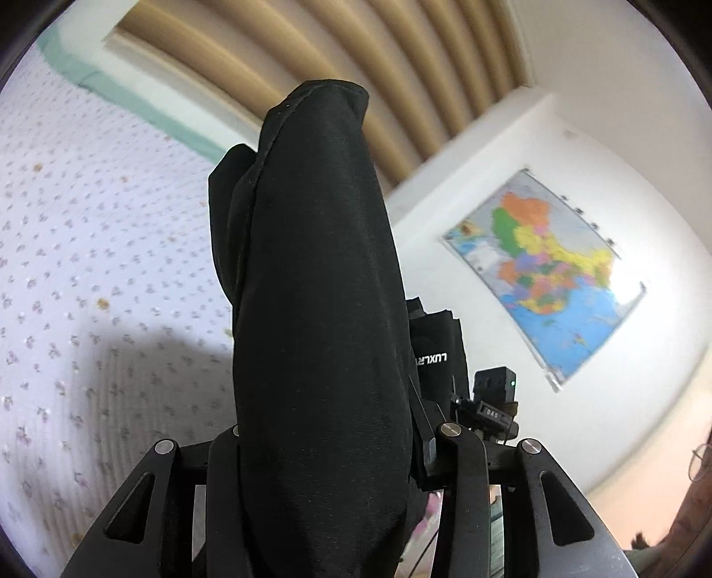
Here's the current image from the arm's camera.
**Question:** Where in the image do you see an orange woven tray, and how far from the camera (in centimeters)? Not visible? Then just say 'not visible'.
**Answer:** not visible

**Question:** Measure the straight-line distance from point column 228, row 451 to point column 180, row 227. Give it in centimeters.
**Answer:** Around 58cm, point to point.

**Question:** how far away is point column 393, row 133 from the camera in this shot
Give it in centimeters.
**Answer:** Depth: 105cm.

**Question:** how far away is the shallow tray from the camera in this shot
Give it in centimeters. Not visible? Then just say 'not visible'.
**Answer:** not visible

